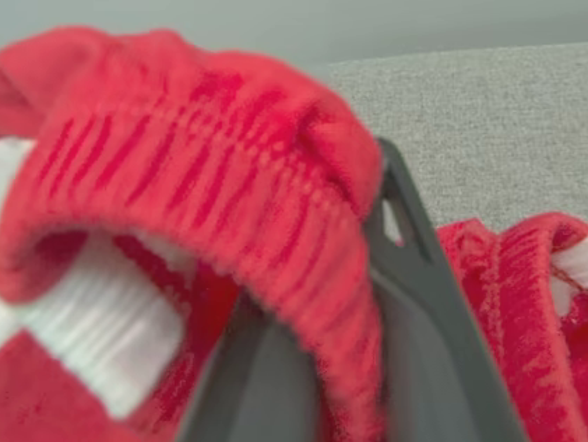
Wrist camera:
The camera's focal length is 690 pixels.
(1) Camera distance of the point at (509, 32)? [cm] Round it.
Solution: 60 cm
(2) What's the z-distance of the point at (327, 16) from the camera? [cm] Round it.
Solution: 62 cm
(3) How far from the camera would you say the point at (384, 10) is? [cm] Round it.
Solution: 61 cm
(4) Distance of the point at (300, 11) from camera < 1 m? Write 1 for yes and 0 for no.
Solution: 1
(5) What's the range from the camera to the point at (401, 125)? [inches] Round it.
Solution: 11 in
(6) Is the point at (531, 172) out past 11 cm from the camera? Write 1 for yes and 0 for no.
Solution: 1
